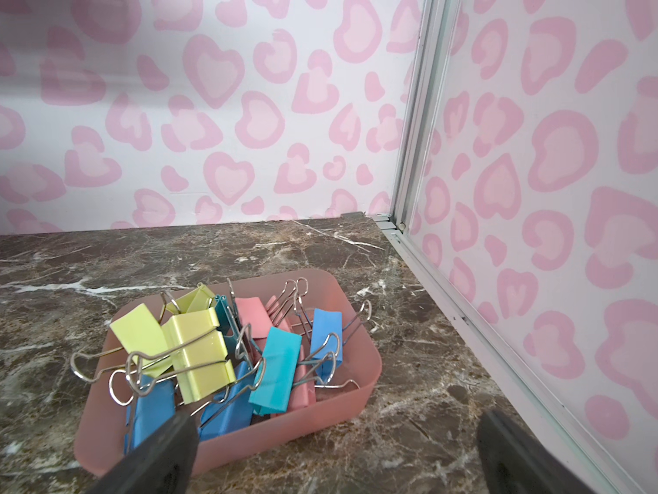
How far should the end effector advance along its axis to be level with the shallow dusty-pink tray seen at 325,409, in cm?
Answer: About 6.5 cm.
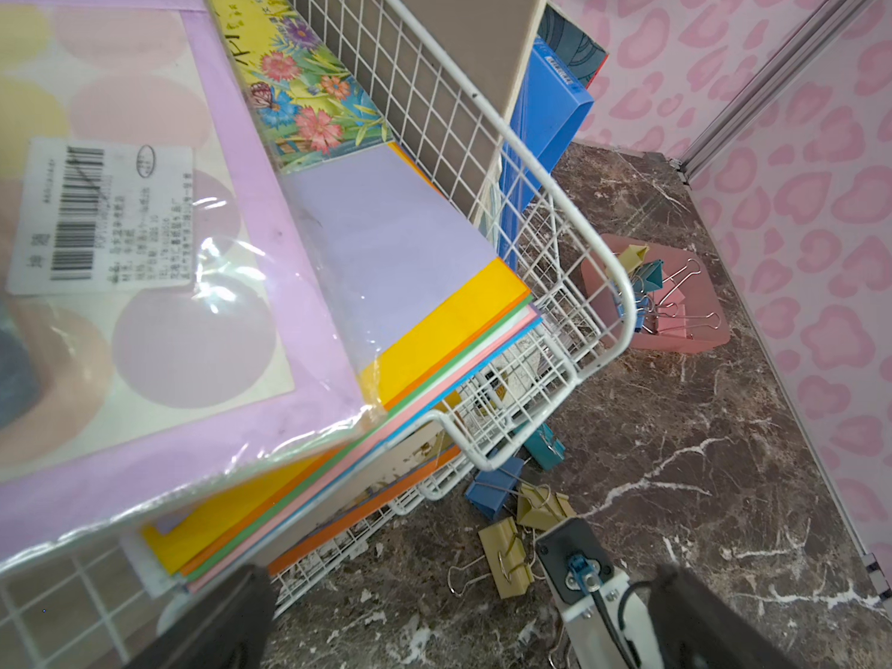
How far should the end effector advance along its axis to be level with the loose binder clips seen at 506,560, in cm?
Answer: About 15.8 cm.
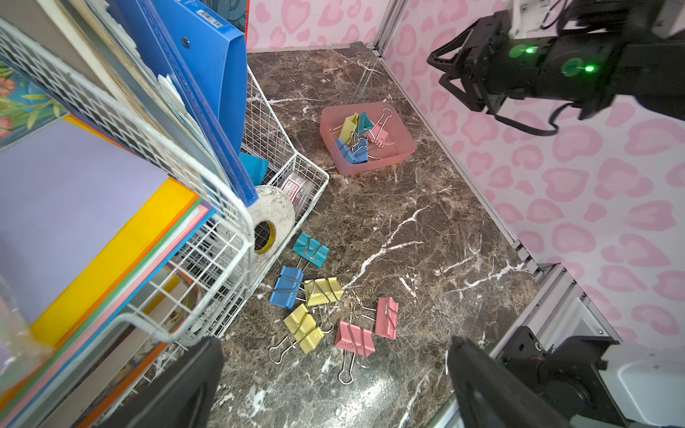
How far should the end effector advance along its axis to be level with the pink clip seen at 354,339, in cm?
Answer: About 15.4 cm.
